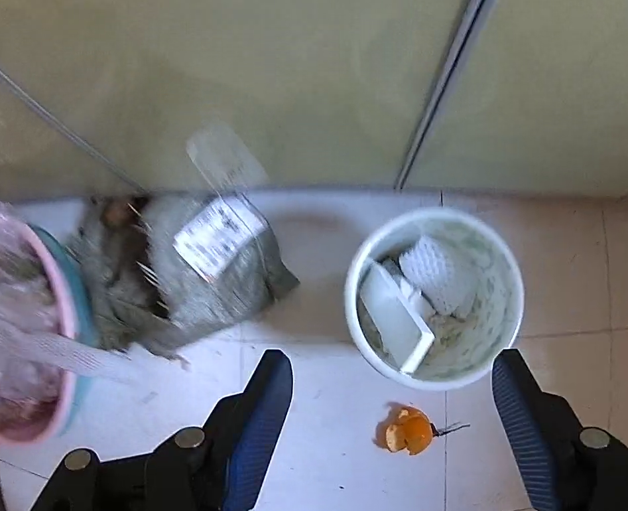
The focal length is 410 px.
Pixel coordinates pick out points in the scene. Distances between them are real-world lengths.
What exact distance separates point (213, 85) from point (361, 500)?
54.2 cm

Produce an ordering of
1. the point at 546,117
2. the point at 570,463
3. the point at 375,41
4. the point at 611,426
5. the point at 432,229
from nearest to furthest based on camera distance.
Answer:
1. the point at 570,463
2. the point at 375,41
3. the point at 546,117
4. the point at 432,229
5. the point at 611,426

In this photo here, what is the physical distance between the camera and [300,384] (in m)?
0.540

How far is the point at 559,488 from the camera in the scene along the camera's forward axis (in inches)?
2.29

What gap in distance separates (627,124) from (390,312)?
33.4cm

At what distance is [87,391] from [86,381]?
0.016 m

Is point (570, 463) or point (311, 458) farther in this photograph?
point (311, 458)

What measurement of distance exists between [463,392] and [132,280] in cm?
49.6

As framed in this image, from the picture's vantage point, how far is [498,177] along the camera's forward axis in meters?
0.442

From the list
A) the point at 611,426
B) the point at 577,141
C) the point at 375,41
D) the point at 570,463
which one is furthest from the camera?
the point at 611,426

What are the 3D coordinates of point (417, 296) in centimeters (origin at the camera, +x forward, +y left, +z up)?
(46.9, -12.1, -4.8)

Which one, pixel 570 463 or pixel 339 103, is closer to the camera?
pixel 570 463

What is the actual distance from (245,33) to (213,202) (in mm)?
339

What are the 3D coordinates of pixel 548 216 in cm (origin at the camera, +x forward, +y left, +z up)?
(54.0, -35.0, 6.1)

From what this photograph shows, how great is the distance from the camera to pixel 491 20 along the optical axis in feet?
0.615

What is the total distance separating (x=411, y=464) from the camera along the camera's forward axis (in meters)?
0.508

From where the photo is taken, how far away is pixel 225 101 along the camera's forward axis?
0.300 m

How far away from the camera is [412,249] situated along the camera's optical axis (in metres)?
0.457

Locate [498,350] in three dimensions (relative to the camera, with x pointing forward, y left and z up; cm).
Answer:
(36.5, -17.9, -9.5)

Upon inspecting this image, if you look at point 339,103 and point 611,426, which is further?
point 611,426

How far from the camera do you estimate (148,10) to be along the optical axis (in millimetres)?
189

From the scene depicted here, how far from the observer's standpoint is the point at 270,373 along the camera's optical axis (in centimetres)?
10.6

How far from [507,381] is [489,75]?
22.7 centimetres
